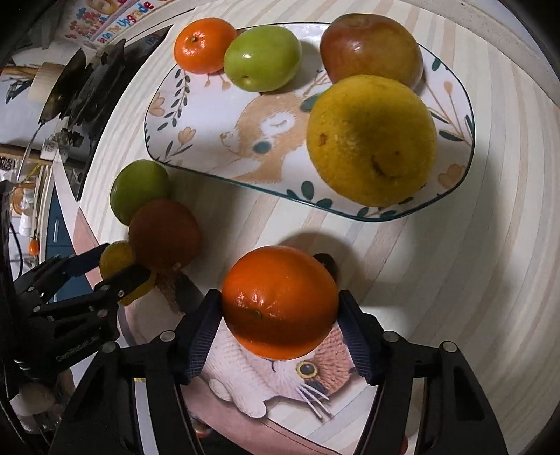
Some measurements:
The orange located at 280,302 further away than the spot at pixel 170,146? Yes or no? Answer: no
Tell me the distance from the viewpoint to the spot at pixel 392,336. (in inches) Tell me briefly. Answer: The spot at pixel 392,336 sits 2.9 inches from the camera.
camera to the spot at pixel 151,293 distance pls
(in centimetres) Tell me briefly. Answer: The camera is separated from the spot at pixel 151,293 by 18.8 centimetres.
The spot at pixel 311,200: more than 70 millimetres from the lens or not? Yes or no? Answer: yes
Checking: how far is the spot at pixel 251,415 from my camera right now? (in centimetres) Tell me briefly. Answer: In camera coordinates, the spot at pixel 251,415 has a depth of 14.9 centimetres.
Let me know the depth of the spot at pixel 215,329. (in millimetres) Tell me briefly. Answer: Looking through the camera, the spot at pixel 215,329 is about 101 millimetres away.
